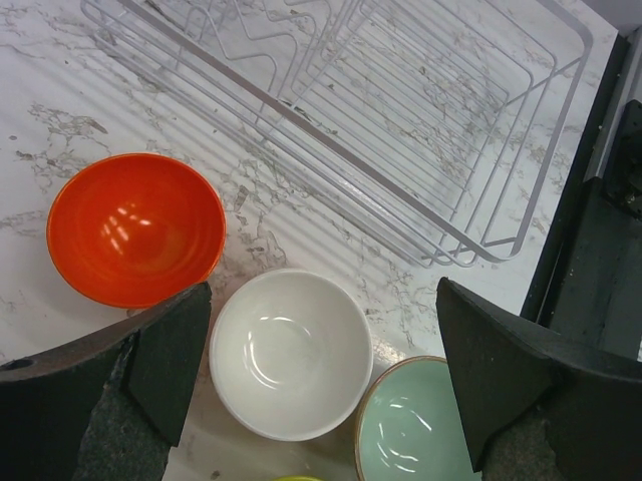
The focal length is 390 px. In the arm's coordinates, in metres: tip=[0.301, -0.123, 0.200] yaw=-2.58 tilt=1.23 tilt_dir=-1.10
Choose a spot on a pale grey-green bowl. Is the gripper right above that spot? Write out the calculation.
Pale grey-green bowl: at (408, 440)
Going straight down, the gripper lands at: (269, 338)
Error right in the image ≈ 0.111 m
Error up in the image ≈ -0.078 m
Image right, in the arm's axes = (cos(yaw), sin(yaw)) = (cos(-2.58), sin(-2.58)) = (-0.846, -0.533)
Image up, in the arm's axes = (-sin(yaw), cos(yaw)) = (0.533, -0.846)
Move = error right × image right + error up × image up = 0.111 × (-0.846, -0.533) + (-0.078) × (0.533, -0.846) = (-0.135, 0.007) m
Goal = tip + move = (0.301, -0.123) + (-0.135, 0.007) = (0.166, -0.116) m
Length of the move = √((-0.135)² + 0.007²) = 0.135 m
Lined up (within 0.02 m)? 0.135 ≥ 0.02, so no
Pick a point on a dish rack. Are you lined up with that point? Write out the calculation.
Dish rack: at (406, 109)
Going straight down, the gripper lands at: (269, 338)
Error right in the image ≈ 0.146 m
Error up in the image ≈ 0.258 m
Image right, in the arm's axes = (cos(yaw), sin(yaw)) = (cos(-2.58), sin(-2.58)) = (-0.846, -0.533)
Image up, in the arm's axes = (-sin(yaw), cos(yaw)) = (0.533, -0.846)
Move = error right × image right + error up × image up = 0.146 × (-0.846, -0.533) + 0.258 × (0.533, -0.846) = (0.014, -0.296) m
Goal = tip + move = (0.301, -0.123) + (0.014, -0.296) = (0.315, -0.419) m
Length of the move = √(0.014² + (-0.296)²) = 0.296 m
Lined up (within 0.02 m)? 0.296 ≥ 0.02, so no
